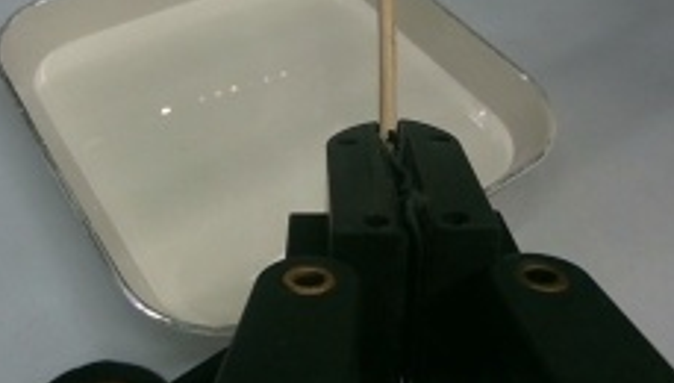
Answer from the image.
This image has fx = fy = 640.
Where in the image can you see a white tray?
column 142, row 98
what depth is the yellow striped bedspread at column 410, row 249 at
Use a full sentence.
I don't see any yellow striped bedspread in this image.
